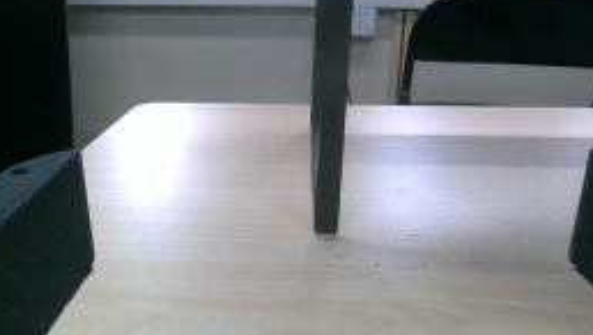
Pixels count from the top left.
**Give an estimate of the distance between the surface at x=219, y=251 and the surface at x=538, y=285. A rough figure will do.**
approx 159 mm

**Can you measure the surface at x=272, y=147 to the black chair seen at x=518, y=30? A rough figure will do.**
About 767 mm, straight-line.

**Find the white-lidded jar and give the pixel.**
I can't see the white-lidded jar here.

